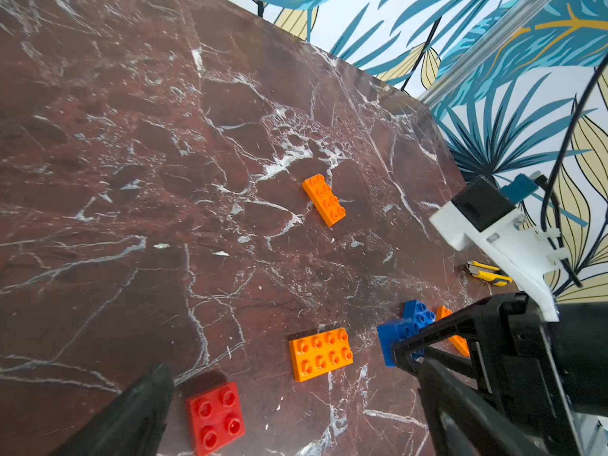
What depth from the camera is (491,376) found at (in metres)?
0.16

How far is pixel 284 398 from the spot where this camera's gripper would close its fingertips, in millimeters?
148

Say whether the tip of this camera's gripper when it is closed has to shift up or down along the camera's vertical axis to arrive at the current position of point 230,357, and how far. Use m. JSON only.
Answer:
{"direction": "down", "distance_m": 0.048}

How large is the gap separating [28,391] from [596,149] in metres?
0.85

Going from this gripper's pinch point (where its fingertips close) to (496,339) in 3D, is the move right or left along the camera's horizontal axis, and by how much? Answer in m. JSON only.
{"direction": "right", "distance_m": 0.118}

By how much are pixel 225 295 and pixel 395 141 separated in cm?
46.9

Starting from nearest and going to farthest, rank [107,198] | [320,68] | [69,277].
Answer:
[69,277] < [107,198] < [320,68]

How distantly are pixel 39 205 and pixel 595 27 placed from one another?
2.939ft

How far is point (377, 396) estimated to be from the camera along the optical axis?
268 mm

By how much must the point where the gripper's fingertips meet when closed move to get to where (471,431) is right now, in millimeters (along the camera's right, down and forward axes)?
(48, 1, -25)

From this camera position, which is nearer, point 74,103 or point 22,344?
point 22,344

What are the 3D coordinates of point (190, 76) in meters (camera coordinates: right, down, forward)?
(-0.137, -0.171, 0.301)

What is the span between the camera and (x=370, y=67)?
0.63m

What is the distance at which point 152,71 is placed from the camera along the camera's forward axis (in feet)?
0.90

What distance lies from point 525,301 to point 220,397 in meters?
0.21

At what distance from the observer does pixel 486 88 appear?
2.162 ft

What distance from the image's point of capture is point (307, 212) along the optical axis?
1.043 ft

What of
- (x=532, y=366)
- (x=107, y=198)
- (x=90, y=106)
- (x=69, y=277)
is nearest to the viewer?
(x=532, y=366)

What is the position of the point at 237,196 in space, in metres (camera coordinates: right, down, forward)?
(-0.072, -0.031, 0.270)

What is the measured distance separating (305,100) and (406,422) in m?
0.43

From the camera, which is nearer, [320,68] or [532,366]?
[532,366]

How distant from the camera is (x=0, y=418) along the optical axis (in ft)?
0.43

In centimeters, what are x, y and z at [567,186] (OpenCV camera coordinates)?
(54.0, -8.1, 54.5)

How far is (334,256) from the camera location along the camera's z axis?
1.028 ft

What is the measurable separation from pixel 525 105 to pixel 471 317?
0.66 metres

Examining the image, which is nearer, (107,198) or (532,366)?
(532,366)

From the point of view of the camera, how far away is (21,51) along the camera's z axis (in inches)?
8.19
